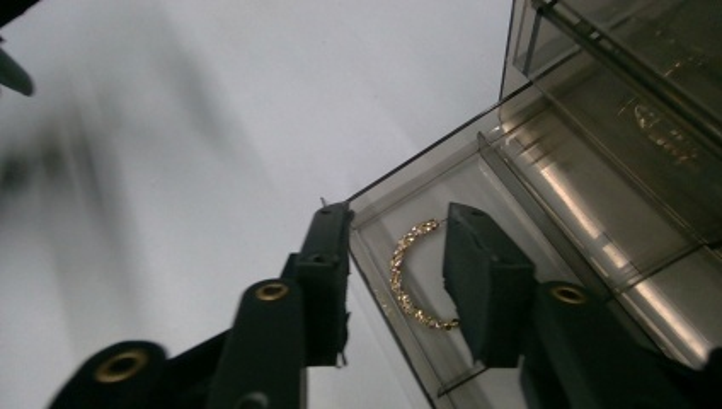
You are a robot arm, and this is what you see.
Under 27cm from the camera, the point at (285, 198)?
yes
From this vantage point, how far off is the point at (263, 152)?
19.7cm
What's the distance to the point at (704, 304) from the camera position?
12.3cm
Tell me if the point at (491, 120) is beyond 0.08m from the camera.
yes
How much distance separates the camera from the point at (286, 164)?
19.0cm
